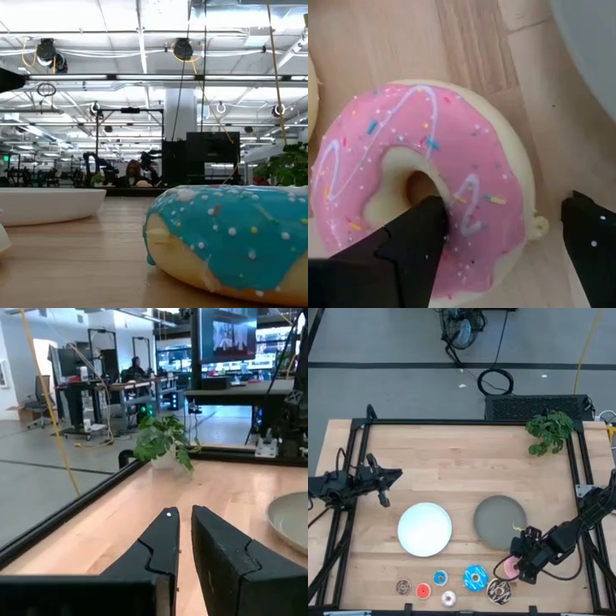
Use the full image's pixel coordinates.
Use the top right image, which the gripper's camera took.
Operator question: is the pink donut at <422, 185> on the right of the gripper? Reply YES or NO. NO
